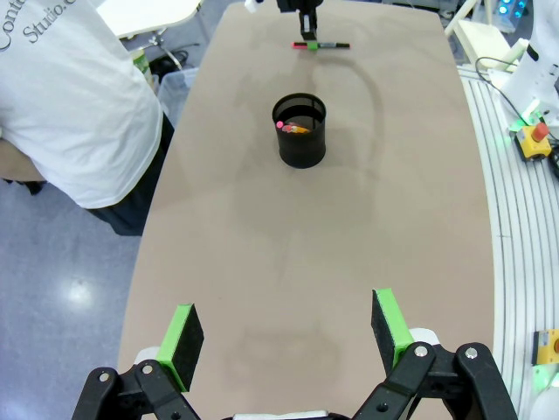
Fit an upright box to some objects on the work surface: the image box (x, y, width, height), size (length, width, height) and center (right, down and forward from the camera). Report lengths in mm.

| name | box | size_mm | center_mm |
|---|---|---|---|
| black mesh pen holder | [273, 93, 53, 76] | [94, 79, 110] | [33, -130, 506] |

